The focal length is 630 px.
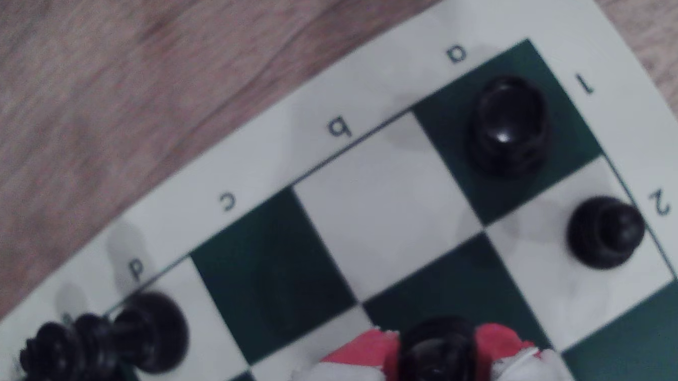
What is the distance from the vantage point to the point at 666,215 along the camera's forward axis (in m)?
0.144

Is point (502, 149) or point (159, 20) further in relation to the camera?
point (159, 20)

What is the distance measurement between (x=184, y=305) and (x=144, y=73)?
0.248ft

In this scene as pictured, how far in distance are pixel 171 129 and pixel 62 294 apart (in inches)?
2.76

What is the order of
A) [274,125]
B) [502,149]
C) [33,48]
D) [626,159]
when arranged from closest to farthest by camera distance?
[502,149], [626,159], [274,125], [33,48]

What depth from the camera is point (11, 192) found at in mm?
204

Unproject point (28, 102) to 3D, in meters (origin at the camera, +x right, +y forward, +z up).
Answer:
(-0.122, 0.205, 0.035)

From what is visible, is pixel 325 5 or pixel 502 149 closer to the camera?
pixel 502 149

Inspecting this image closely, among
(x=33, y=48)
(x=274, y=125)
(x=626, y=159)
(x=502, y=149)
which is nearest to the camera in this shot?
(x=502, y=149)

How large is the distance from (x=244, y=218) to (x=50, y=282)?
8.2 centimetres

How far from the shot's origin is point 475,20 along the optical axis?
0.163 m

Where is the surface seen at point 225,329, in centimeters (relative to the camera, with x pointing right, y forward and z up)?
(-3.3, 17.3, -4.0)

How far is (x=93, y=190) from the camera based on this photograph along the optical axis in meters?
0.192

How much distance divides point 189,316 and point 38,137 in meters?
0.093

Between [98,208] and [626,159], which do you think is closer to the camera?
[626,159]

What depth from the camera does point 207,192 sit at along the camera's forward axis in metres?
0.179

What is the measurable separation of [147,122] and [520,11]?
117 millimetres

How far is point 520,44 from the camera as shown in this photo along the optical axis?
15.9 centimetres

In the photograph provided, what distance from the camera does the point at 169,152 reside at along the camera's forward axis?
18.5cm

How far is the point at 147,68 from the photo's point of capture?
19.0 cm

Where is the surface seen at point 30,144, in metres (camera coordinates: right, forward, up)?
(-0.118, 0.203, 0.018)

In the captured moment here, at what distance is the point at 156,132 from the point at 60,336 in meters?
0.078

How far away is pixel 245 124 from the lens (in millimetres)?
178
